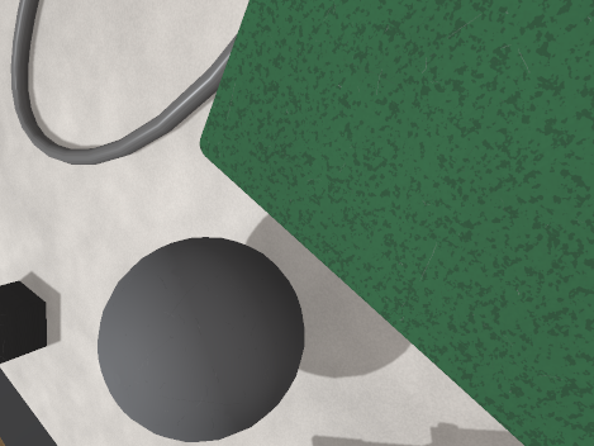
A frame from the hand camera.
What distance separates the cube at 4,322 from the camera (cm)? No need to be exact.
Looks like 24cm.
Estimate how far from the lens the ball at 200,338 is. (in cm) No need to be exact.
Looks like 11cm.
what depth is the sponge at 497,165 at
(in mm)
Around 73mm.
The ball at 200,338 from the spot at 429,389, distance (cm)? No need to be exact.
About 7cm apart.
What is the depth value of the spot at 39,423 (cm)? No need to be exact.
30cm from the camera.
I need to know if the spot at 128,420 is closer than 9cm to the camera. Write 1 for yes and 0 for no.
0
